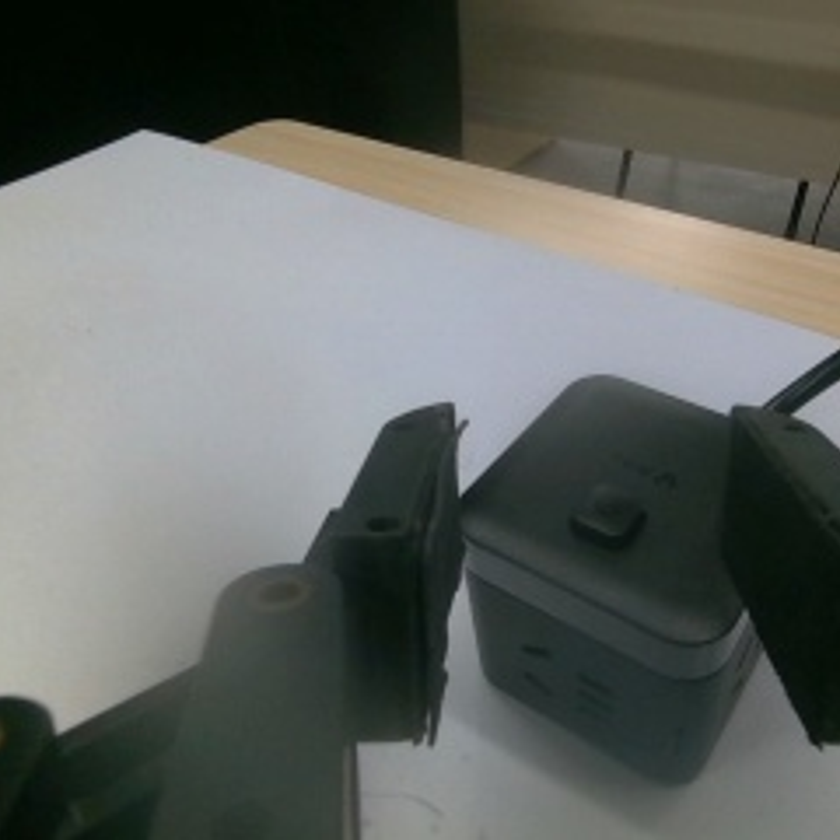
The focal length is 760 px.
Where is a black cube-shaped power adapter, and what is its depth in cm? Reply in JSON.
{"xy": [607, 565], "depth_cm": 14.1}
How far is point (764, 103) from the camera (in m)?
1.281
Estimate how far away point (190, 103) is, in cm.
80.6
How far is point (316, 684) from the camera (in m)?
0.059
